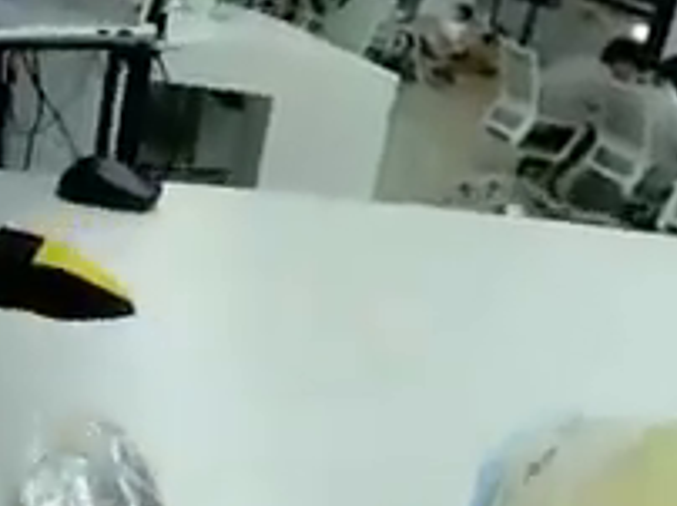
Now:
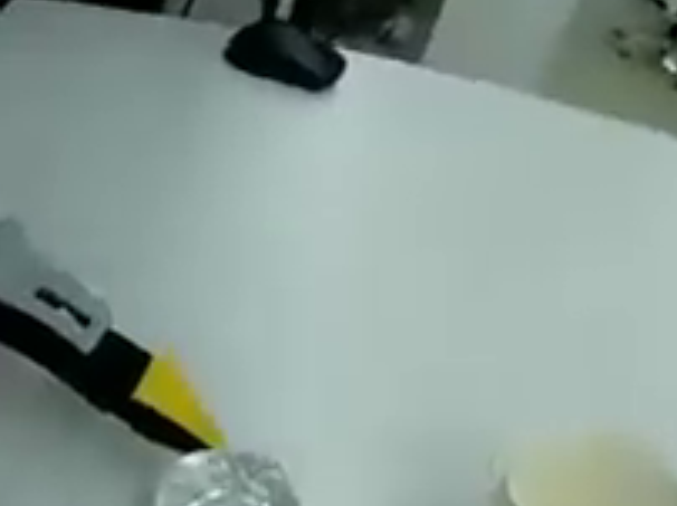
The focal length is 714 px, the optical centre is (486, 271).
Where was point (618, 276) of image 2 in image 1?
[432, 313]
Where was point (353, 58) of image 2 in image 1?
[172, 185]
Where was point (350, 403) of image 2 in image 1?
[194, 420]
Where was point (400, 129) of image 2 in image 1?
[217, 233]
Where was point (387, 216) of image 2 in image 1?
[212, 292]
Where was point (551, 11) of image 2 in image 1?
[361, 162]
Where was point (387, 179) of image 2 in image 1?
[209, 267]
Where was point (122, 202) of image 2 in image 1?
out of view
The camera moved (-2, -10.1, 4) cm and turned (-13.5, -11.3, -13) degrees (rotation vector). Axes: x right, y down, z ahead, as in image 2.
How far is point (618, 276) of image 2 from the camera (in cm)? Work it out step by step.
Same point in image 1: (432, 313)
Lens distortion: small
With the camera's turn undone = (432, 313) rotated by (13.5, 11.3, 13) degrees = (584, 147)
Shift in y = 147 - 276 = -129 px
Pixels from centre = 147 - 271 = -124 px
Depth = (focal length × move down - pixels from centre × move ahead) / shift = (714 × (-10.1) - (-124) × 4) / (-129) = (-7211.4 - (-496)) / (-129) = -6715.4 / (-129) = 52.1 cm
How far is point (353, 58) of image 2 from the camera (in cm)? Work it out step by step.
Same point in image 1: (172, 185)
Lens distortion: too large to triangulate
Depth by eye ≈ 63.5 cm
